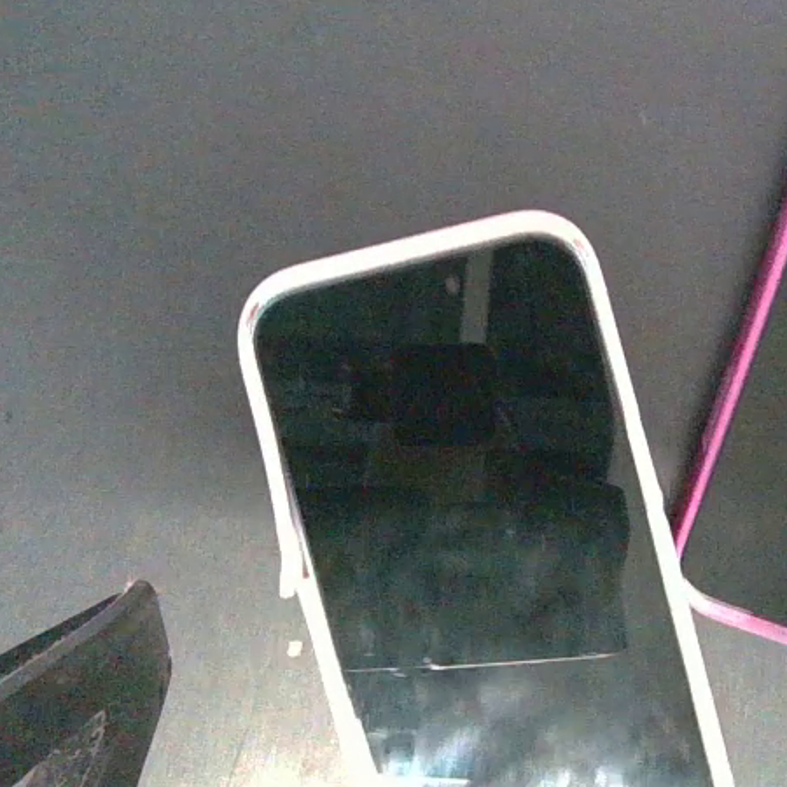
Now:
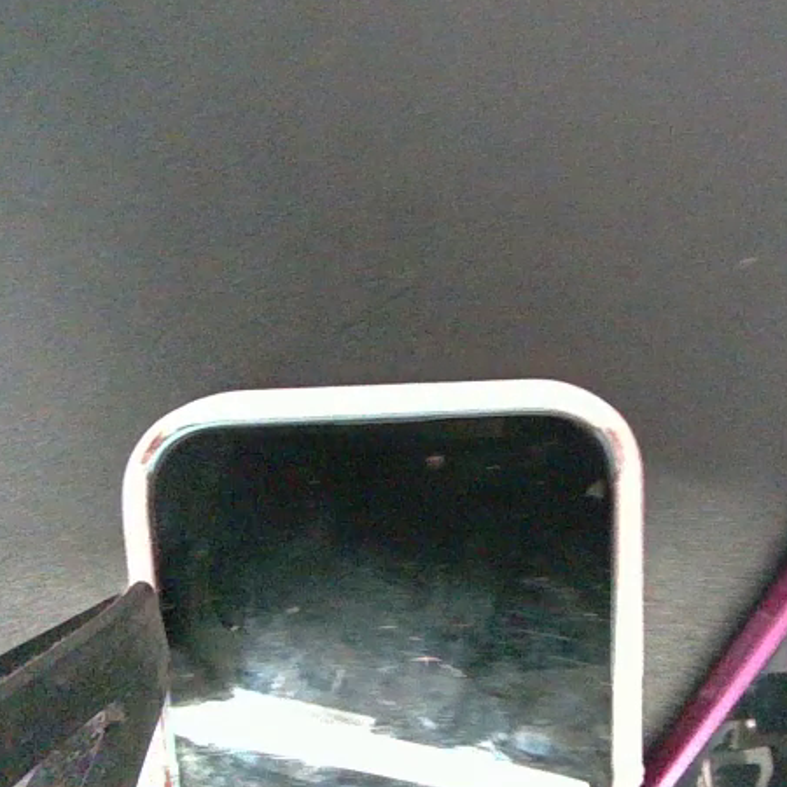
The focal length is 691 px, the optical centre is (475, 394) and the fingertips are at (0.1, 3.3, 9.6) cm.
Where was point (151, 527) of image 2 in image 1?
[263, 381]
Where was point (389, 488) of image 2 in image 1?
[425, 309]
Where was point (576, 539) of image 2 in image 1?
[570, 325]
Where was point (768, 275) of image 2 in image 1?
[669, 116]
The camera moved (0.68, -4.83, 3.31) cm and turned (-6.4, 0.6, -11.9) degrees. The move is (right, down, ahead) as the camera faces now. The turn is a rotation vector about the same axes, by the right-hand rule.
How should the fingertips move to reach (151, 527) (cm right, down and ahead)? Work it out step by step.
Same point in image 1: (263, 381)
Lens distortion: small
With the camera's turn undone = (263, 381) rotated by (6.4, -0.6, 11.9) degrees = (268, 259)
Parallax in y = 259 - 527 = -268 px
Pixels from centre = 259 - 394 = -135 px
Depth = (focal length * move down - pixels from centre * move ahead) / parallax = (691 * (-4.83) - (-135) * 3.31) / (-268) = (-3337.53 - (-446.85)) / (-268) = -2890.68 / (-268) = 10.8 cm
Right of the camera = (x - centre x) * depth / focal length = (151 - 475) * 10.8 / 691 = -5.1 cm
Down from the camera = (y - centre y) * depth / focal length = (527 - 394) * 10.8 / 691 = 2.1 cm
Offset = (right, down, depth) - fingertips = (-5.1, 2.1, 10.8) - (0.1, 3.3, 9.6) = (-5.2, -1.2, 1.2) cm
Between the fingers? no
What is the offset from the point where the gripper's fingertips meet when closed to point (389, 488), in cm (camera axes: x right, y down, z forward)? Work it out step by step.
Same point in image 1: (425, 309)
Lens distortion: small
With the camera's turn undone = (425, 309) rotated by (6.4, -0.6, 11.9) degrees = (444, 220)
Parallax in y = 220 - 488 = -268 px
Pixels from centre = 220 - 394 = -174 px
Depth = (focal length * move down - pixels from centre * move ahead) / parallax = (691 * (-4.83) - (-174) * 3.31) / (-268) = (-3337.53 - (-575.94)) / (-268) = -2761.59 / (-268) = 10.3 cm
Right of the camera = (x - centre x) * depth / focal length = (389 - 475) * 10.3 / 691 = -1.3 cm
Down from the camera = (y - centre y) * depth / focal length = (488 - 394) * 10.3 / 691 = 1.4 cm
Offset = (right, down, depth) - fingertips = (-1.3, 1.4, 10.3) - (0.1, 3.3, 9.6) = (-1.4, -1.9, 0.7) cm
Between the fingers? maybe
